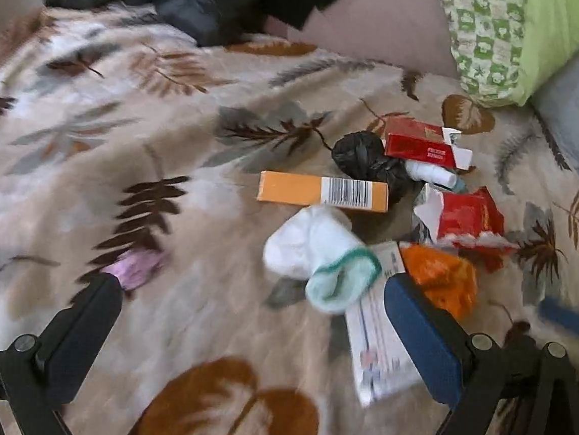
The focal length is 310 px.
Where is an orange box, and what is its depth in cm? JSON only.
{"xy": [321, 193], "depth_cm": 23.4}
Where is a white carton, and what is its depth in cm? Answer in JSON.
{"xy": [381, 349], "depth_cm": 17.5}
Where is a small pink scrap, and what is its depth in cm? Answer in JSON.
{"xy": [137, 268], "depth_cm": 22.2}
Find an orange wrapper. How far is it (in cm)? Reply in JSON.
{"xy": [442, 278], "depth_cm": 18.2}
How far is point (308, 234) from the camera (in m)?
0.200
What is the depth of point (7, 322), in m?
0.164
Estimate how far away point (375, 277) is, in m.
0.158
